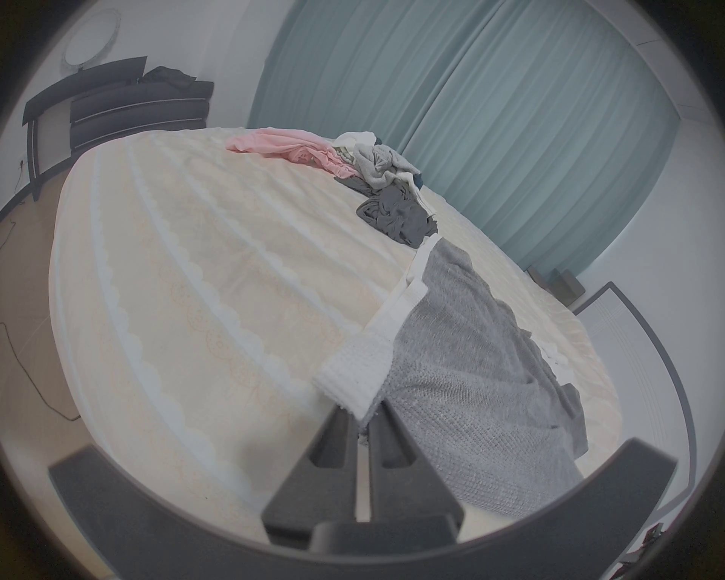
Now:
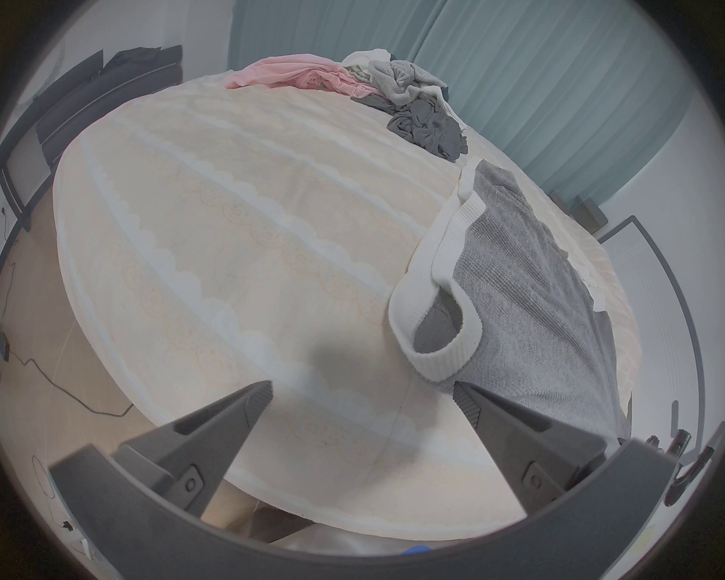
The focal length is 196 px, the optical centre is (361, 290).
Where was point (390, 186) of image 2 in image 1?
[329, 278]
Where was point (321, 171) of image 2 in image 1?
[266, 260]
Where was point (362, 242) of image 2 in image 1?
[279, 336]
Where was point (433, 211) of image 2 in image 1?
[368, 304]
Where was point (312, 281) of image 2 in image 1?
[223, 366]
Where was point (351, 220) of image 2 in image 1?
[275, 313]
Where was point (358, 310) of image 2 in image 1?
[256, 399]
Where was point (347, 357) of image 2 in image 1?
[236, 437]
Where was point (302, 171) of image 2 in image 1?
[249, 259]
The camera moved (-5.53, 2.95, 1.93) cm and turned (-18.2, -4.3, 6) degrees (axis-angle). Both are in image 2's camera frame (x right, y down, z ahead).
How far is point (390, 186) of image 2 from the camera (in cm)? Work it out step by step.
Match in image 1: (329, 278)
Lens distortion: too large to triangulate
Depth by eye ~ 19.1 cm
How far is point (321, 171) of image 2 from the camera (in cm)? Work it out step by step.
Match in image 1: (266, 260)
Lens distortion: too large to triangulate
Depth by eye ~ 16.8 cm
